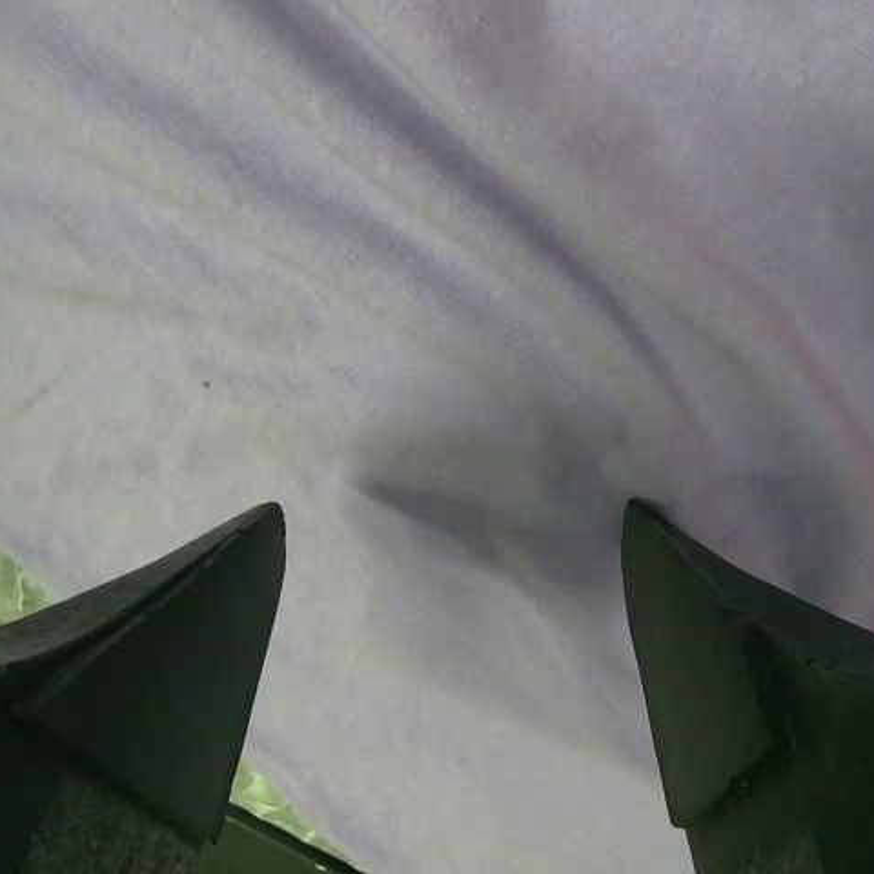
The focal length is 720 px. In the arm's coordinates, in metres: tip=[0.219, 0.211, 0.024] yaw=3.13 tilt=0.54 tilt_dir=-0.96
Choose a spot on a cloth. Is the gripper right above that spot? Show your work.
Cloth: at (447, 277)
Where the gripper would land: (471, 493)
Gap right in the image ~ -0.005 m
Gap up in the image ~ 0.048 m
Image right, in the arm's axes = (cos(yaw), sin(yaw)) = (cos(3.13), sin(3.13)) = (-1.000, 0.012)
Image up, in the arm's axes = (-sin(yaw), cos(yaw)) = (-0.012, -1.000)
Move = gap right * image right + gap up * image up = -0.005 * (-1.000, 0.012) + 0.048 * (-0.012, -1.000) = (0.004, -0.048) m
Target = tip + move = (0.219, 0.211) + (0.004, -0.048) = (0.223, 0.163) m
Length of the move = sqrt(0.004**2 + (-0.048)**2) = 0.048 m
Lined up (within 0.02 m)? 0.048 >= 0.02, so no
